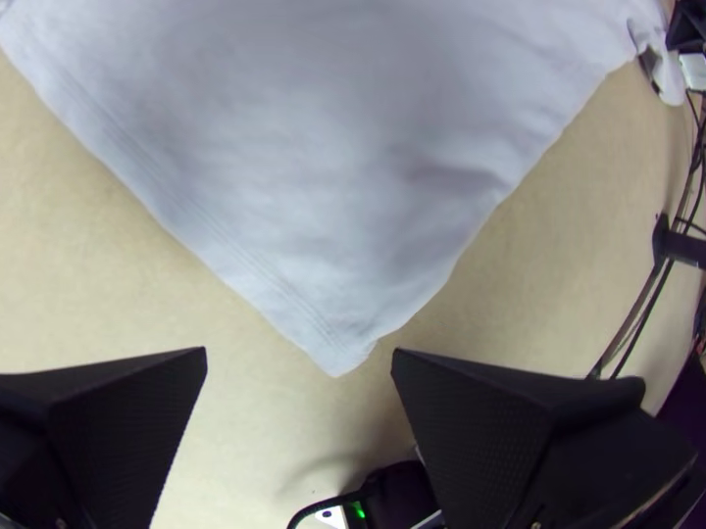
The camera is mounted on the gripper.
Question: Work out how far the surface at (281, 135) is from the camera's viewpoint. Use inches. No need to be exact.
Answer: approximately 5in

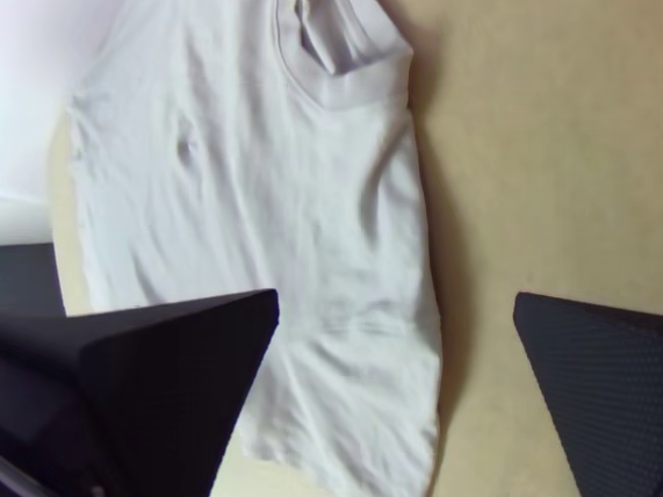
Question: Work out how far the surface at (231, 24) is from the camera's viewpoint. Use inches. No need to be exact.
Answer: approximately 12in

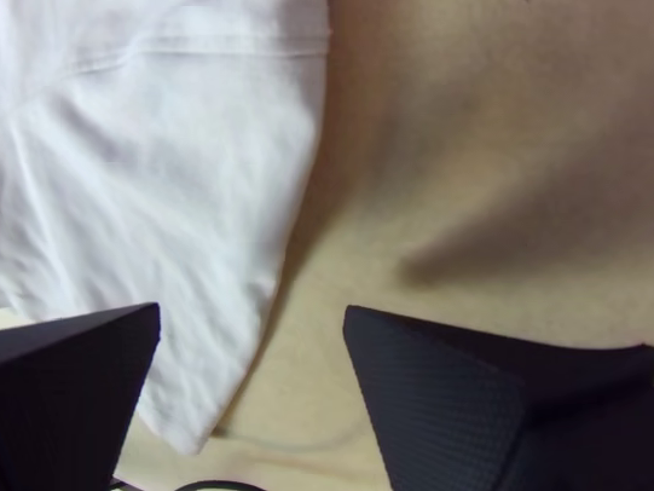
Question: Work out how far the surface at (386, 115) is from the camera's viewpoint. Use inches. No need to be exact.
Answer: approximately 4in

